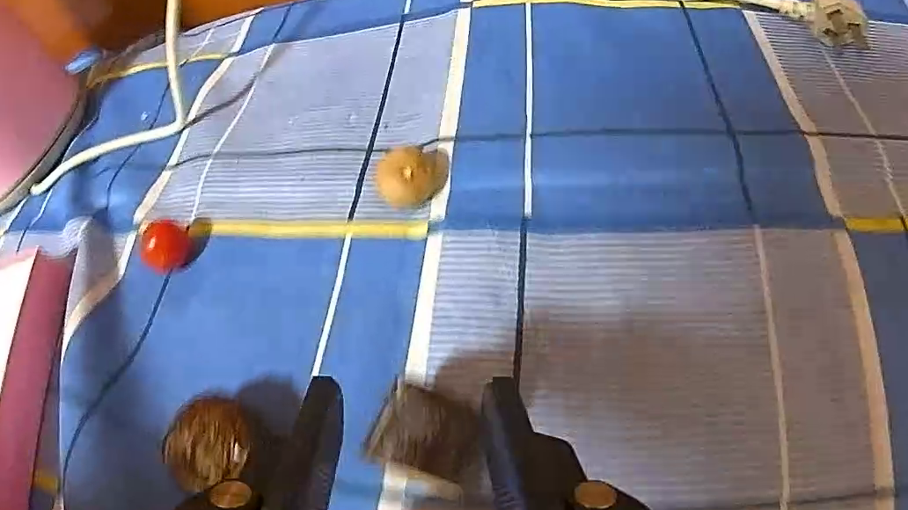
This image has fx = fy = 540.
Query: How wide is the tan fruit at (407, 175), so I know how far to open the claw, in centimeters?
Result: 3.2cm
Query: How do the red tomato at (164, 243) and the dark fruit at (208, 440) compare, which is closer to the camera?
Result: the dark fruit
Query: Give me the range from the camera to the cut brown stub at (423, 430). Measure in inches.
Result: 5.8in
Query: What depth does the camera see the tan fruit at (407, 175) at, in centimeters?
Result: 22.3cm
